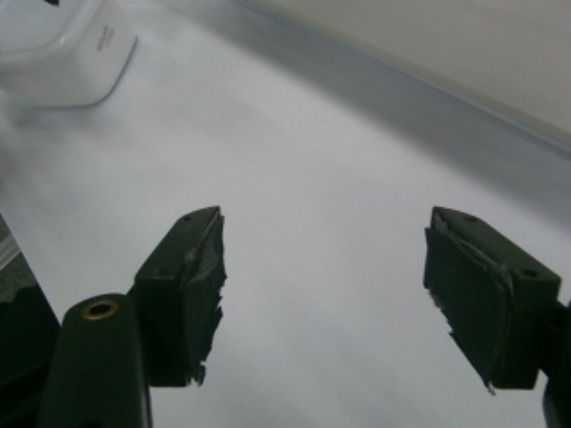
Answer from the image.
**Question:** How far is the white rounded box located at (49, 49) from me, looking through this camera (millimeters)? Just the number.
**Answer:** 312

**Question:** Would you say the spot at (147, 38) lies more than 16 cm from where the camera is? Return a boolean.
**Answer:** True

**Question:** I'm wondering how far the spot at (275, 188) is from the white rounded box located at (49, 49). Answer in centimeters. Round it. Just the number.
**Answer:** 22

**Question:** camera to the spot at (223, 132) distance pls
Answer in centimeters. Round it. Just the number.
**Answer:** 30

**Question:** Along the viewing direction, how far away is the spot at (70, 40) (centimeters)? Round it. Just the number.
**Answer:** 31

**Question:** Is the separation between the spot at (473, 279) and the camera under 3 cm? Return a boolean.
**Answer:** False

